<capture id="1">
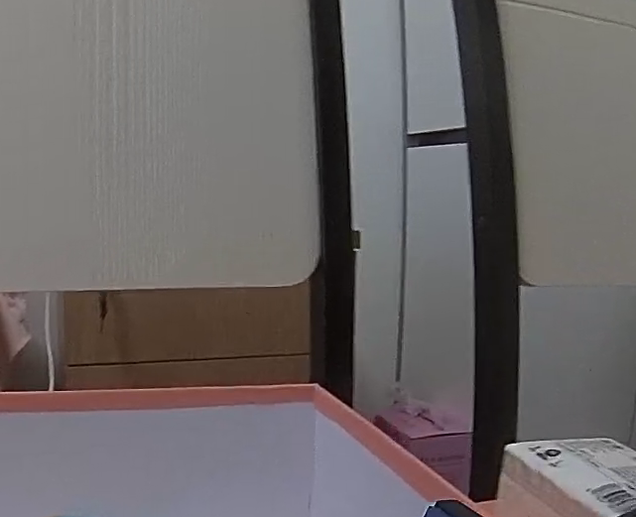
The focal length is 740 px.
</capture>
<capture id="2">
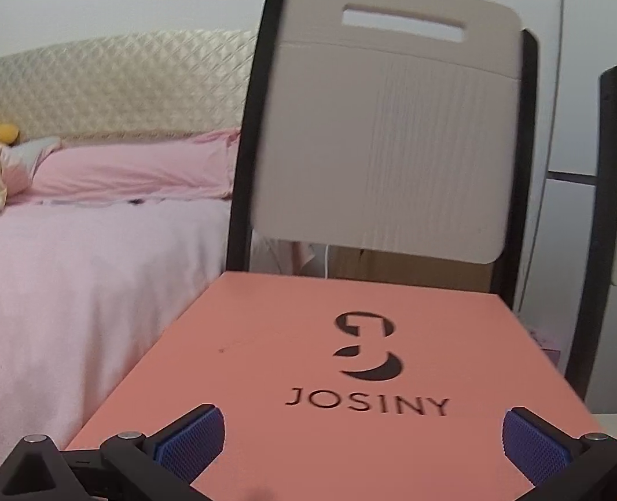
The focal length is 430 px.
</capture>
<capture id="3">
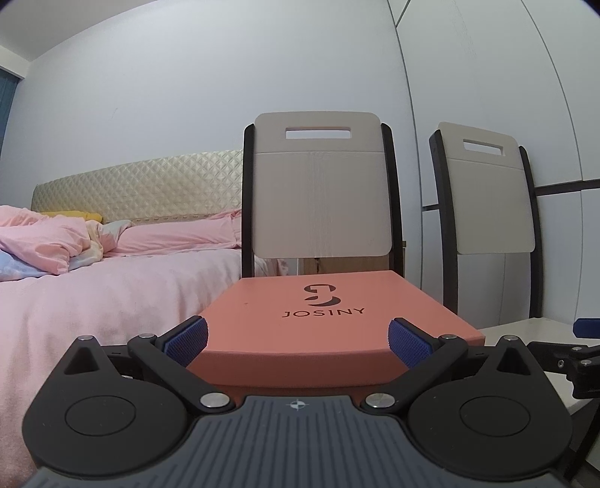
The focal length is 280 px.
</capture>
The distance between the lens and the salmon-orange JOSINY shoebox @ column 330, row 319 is 298 mm.
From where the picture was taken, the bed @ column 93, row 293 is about 237 mm away.
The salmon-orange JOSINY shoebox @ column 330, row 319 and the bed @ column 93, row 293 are 259 mm apart.
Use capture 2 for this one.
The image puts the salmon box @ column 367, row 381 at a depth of 261 mm.
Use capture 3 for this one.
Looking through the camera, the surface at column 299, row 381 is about 223 mm away.
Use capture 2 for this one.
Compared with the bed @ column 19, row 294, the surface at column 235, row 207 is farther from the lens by 230 mm.
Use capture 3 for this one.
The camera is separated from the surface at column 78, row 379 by 54 mm.
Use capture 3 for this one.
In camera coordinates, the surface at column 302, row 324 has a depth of 288 mm.
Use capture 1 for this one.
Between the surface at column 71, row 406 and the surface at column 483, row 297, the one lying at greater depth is the surface at column 483, row 297.
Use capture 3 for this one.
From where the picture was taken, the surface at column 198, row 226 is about 1039 mm away.
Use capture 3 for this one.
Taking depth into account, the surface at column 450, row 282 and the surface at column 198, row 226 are 882 mm apart.
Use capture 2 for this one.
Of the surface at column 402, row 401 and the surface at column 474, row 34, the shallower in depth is the surface at column 402, row 401.
